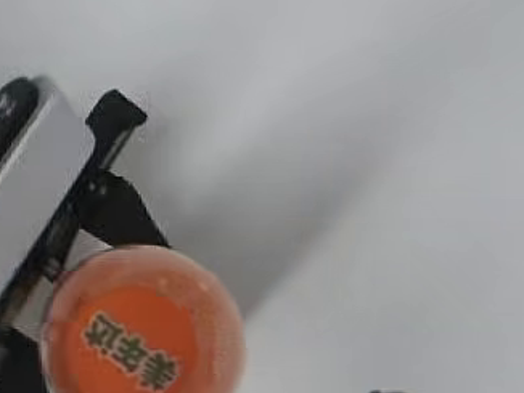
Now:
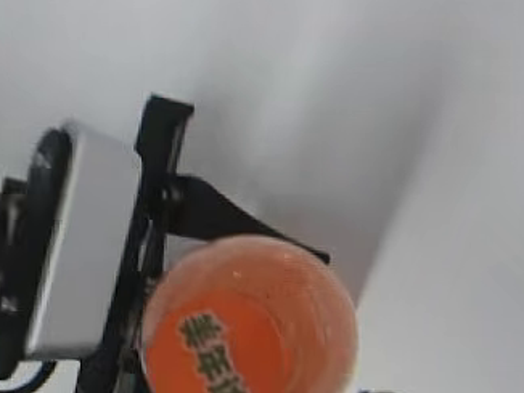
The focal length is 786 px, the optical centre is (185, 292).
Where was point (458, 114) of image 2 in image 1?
[369, 213]
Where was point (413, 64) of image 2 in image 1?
[347, 155]
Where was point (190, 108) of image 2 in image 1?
[143, 117]
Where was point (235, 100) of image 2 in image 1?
[183, 122]
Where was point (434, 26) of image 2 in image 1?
[376, 129]
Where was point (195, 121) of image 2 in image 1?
[140, 131]
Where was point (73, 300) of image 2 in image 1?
out of view
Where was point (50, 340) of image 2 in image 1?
out of view
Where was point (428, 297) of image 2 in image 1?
[288, 362]
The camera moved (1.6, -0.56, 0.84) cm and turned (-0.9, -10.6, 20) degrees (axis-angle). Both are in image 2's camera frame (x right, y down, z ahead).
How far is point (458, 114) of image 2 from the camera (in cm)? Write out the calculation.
In image 1: (369, 213)
Lens distortion: small
Corrected for the turn = (369, 213) rotated by (0.9, 10.6, -20) degrees = (485, 108)
Shift in x = 485 - 458 = 27 px
Pixels from centre = 485 - 185 = 300 px
Depth = (focal length * move right - pixels from centre * move ahead) / shift = (786 * 1.6 - 300 * 0.84) / 27 = (1257.6 - 252) / 27 = 1005.6 / 27 = 37.2 cm
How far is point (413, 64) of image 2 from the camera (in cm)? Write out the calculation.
In image 1: (347, 155)
Lens distortion: small
Corrected for the turn = (347, 155) rotated by (0.9, 10.6, -20) degrees = (441, 59)
Shift in x = 441 - 413 = 28 px
Pixels from centre = 441 - 185 = 256 px
Depth = (focal length * move right - pixels from centre * move ahead) / shift = (786 * 1.6 - 256 * 0.84) / 28 = (1257.6 - 215.04) / 28 = 1042.56 / 28 = 37.2 cm
